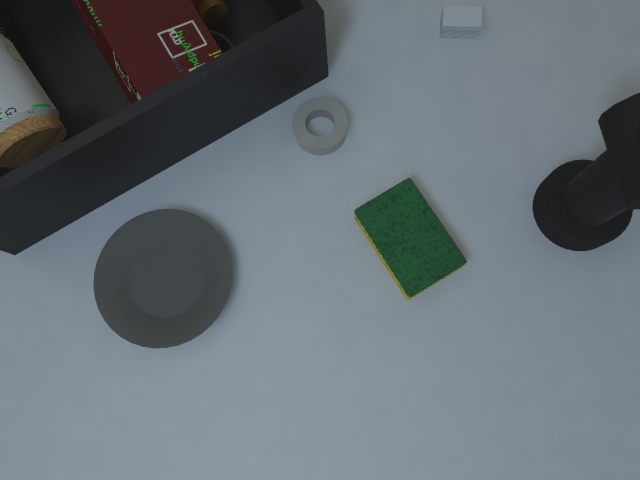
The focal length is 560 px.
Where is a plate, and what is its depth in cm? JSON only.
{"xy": [163, 278], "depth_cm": 59.6}
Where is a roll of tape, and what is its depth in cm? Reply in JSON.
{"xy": [320, 110], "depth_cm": 61.8}
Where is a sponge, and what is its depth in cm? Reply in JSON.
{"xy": [409, 238], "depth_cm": 56.8}
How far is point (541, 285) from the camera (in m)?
0.578
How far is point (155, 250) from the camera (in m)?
0.603
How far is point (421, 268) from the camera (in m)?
0.561
